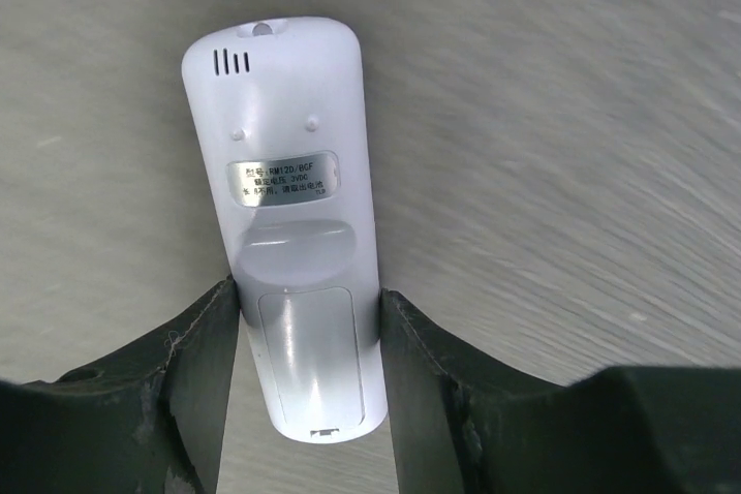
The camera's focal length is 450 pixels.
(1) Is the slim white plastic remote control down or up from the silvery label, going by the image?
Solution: Up
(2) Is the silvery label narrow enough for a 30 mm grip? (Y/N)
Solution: Y
